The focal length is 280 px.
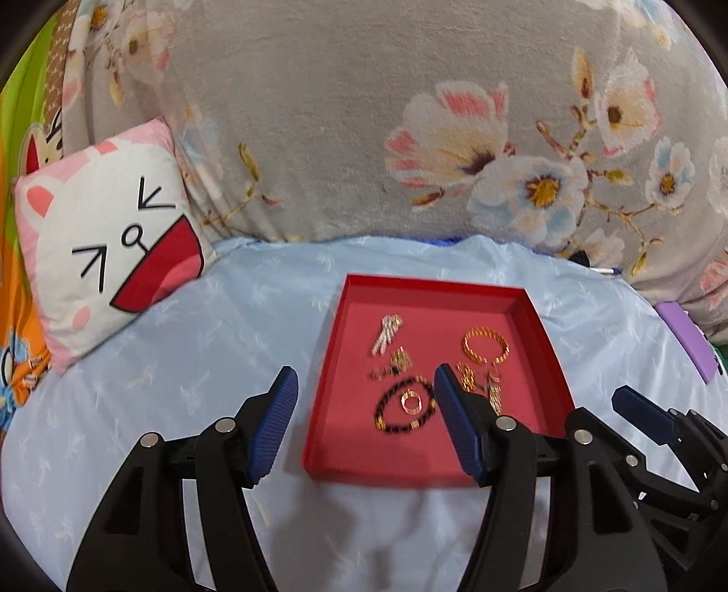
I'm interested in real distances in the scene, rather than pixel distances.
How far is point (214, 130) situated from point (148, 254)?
0.729 ft

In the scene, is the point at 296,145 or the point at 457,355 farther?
the point at 296,145

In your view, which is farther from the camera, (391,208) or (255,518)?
(391,208)

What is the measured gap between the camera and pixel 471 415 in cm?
8.0

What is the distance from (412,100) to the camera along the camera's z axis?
302 mm

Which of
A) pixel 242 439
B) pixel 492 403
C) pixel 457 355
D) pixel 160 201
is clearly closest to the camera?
pixel 242 439

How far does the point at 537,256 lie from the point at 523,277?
0.081 metres

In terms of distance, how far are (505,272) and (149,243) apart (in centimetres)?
54.7

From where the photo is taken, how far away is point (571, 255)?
45.8 cm

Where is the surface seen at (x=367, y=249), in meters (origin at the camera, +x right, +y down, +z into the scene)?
(0.005, -0.074, 0.452)

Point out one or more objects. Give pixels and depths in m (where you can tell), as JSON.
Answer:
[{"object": "dark bead bracelet", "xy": [387, 410]}, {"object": "gold ring", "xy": [412, 403]}, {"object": "cat-face pillow", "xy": [105, 237]}, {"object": "pearl bracelet", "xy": [387, 335]}, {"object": "red tray", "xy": [546, 355], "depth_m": 0.261}, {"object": "grey floral blanket", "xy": [364, 114], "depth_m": 0.326}]

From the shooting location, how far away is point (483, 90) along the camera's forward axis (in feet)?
0.892

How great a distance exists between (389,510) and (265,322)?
0.258m

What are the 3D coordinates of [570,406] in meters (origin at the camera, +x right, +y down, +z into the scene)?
(0.197, 0.106, 0.198)

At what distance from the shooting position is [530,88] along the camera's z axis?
250mm

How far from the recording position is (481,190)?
1.291 feet

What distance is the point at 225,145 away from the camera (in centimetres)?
36.7

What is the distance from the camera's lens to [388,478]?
6.64 inches
